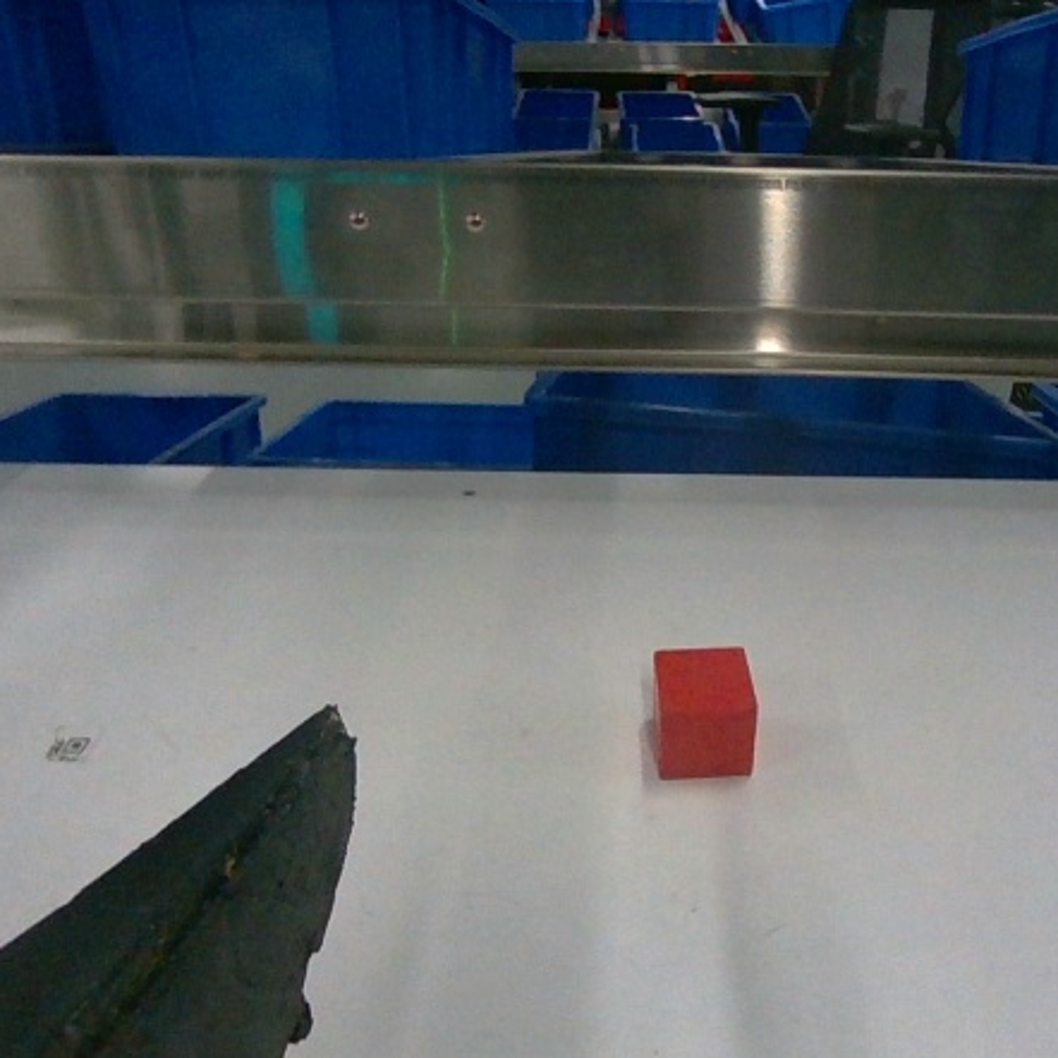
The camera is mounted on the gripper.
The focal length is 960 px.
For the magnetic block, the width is 3.7 cm.
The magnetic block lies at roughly 34.8 cm from the camera.
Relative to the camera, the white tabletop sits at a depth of 43.5 cm.
